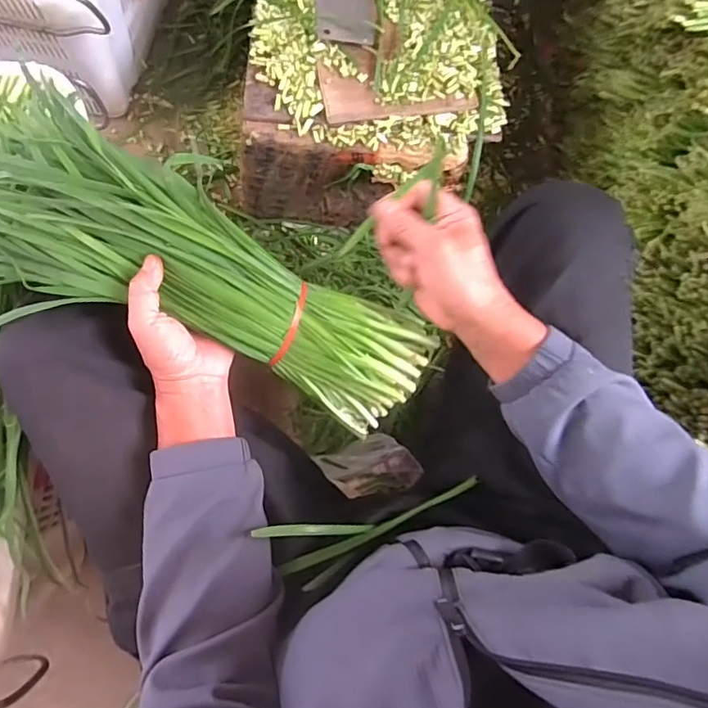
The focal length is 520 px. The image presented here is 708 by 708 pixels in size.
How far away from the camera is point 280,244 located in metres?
0.96

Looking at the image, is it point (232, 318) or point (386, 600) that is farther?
point (232, 318)

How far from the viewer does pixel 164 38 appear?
38.92 inches

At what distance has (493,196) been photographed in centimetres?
105.2

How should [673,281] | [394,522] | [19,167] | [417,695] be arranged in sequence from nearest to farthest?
1. [417,695]
2. [19,167]
3. [394,522]
4. [673,281]

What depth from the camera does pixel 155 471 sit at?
16.54 inches

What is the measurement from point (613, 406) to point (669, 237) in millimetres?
443

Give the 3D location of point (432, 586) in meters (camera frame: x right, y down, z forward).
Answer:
(0.050, 0.158, 0.390)

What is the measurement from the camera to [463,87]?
746 millimetres

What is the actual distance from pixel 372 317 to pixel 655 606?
26.7cm

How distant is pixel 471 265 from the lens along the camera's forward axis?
425 millimetres

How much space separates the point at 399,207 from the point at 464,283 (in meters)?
0.08

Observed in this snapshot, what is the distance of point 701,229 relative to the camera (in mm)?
683

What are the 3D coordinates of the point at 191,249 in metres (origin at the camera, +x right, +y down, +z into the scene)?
(-0.137, -0.088, 0.415)

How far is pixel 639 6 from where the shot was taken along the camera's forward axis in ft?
2.57

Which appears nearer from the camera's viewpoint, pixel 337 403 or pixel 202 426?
pixel 202 426

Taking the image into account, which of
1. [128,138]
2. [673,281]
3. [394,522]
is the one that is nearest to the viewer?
[394,522]

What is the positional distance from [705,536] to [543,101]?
3.134ft

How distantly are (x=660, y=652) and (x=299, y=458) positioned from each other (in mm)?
387

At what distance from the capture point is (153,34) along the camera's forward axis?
93.7cm

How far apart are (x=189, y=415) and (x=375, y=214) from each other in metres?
0.23

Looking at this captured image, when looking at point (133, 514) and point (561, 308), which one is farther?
point (561, 308)

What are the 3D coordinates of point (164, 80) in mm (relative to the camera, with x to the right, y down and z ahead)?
(-388, -557, 962)
